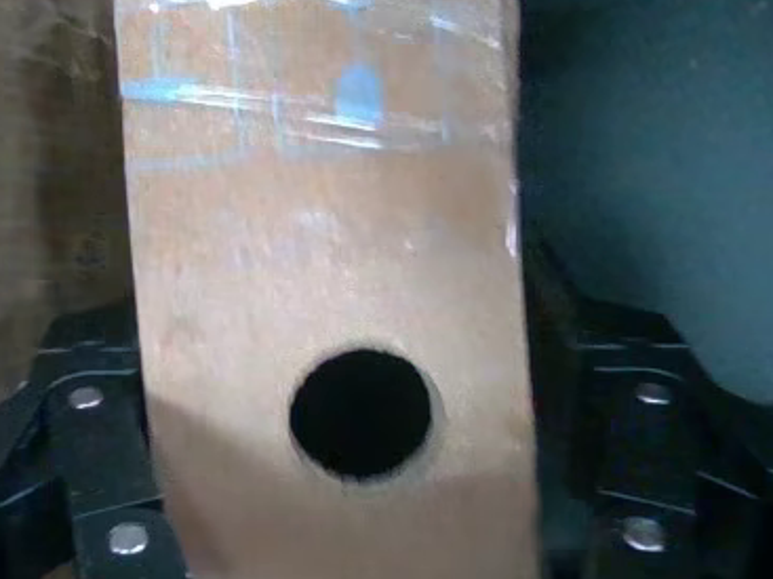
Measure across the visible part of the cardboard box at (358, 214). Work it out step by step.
Physical span ≈ 5.4 cm
Edges: (130, 229), (517, 205)
Span in the image = √((517 - 130)² + (229 - 205)²) = 388 px
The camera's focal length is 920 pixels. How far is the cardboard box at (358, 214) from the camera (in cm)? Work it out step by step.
Distance from the camera = focal length · physical span / span in the image = 920 · 5.4 / 388 = 12.8 cm
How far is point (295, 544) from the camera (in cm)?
12.8
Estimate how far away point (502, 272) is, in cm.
12.5
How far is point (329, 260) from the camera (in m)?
0.128
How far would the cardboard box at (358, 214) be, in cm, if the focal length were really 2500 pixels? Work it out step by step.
Distance from the camera = focal length · physical span / span in the image = 2500 · 5.4 / 388 = 34.8 cm
